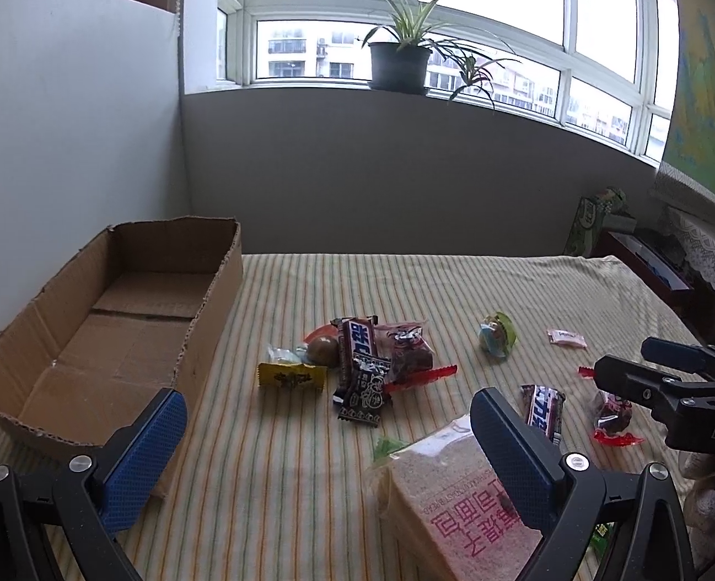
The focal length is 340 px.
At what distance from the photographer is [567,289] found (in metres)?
0.386

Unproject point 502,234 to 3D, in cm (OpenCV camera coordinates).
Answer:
(41.4, -15.8, 89.5)

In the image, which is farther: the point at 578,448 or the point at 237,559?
the point at 578,448

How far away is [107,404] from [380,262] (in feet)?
1.026

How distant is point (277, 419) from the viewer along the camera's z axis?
213 millimetres

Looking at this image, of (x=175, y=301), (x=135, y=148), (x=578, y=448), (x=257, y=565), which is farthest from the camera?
(x=135, y=148)

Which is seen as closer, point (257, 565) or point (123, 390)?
point (257, 565)

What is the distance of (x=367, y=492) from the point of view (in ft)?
0.571

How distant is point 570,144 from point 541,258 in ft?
1.921

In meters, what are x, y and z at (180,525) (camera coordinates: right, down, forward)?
(-0.096, 0.133, 0.137)

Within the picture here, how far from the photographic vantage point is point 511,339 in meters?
0.291

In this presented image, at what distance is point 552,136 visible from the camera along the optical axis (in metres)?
0.742

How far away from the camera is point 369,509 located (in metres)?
0.165

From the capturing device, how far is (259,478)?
0.172 m

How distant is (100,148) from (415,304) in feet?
1.499

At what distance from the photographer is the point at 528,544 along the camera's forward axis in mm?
115

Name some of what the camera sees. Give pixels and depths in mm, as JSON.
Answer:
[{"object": "box", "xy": [125, 323], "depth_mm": 262}, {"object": "bread pack", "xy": [451, 510], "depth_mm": 133}]

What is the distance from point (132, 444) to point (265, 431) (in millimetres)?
147
